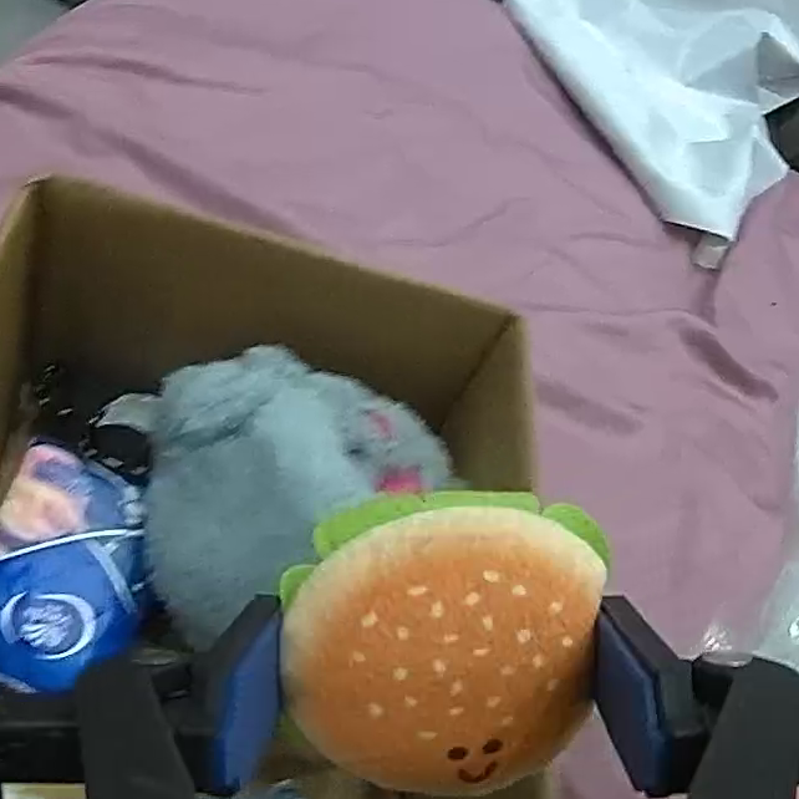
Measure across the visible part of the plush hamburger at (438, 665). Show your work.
Real span ≈ 4.6 cm
Edges: (431, 796), (448, 489)
Apparent span = sqrt((448 - 431)^2 + (796 - 489)^2) = 307 px
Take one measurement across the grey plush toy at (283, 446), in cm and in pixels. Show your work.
Real span ≈ 7.8 cm
Edges: (144, 536), (372, 390)
Apparent span = sqrt((372 - 144)^2 + (536 - 390)^2) = 271 px
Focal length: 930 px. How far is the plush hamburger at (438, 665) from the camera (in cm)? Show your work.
Depth = focal length * real span / apparent span = 930 * 4.6 / 307 = 13.9 cm
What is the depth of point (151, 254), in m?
0.26
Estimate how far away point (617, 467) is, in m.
0.39
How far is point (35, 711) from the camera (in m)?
0.09
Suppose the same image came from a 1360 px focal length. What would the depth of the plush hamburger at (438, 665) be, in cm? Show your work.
Depth = focal length * real span / apparent span = 1360 * 4.6 / 307 = 20.4 cm
